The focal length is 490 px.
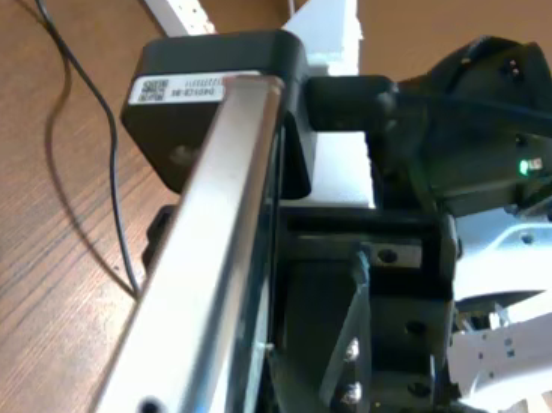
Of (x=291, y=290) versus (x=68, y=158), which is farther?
(x=68, y=158)

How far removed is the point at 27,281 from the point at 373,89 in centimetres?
27.2

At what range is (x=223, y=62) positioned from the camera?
0.11 m

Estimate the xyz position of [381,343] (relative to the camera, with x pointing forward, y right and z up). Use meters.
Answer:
(0.173, 0.036, -0.047)

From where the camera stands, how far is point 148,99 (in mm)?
116

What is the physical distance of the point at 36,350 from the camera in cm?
29.9

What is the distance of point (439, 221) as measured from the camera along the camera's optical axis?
0.500ft

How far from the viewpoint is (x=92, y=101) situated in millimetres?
397

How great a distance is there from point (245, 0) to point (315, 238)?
0.63m

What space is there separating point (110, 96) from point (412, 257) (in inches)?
13.36

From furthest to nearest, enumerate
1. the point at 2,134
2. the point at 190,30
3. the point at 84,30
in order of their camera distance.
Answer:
the point at 190,30 > the point at 84,30 > the point at 2,134

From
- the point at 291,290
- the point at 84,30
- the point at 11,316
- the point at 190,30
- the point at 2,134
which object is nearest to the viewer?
the point at 291,290

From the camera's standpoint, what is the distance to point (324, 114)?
0.408 ft

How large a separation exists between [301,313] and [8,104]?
29.6 cm

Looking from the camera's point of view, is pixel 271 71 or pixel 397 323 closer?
pixel 271 71

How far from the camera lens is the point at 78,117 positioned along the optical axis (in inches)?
14.95

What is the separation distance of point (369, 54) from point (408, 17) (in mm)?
84

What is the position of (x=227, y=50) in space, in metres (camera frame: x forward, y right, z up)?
(0.115, -0.012, 0.037)

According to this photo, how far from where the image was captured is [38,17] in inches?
14.69

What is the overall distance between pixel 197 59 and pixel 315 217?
0.06 metres

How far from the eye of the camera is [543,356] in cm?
39.9

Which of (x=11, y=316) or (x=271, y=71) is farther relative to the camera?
(x=11, y=316)

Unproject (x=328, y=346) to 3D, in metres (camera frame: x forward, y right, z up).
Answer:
(0.122, 0.013, -0.034)
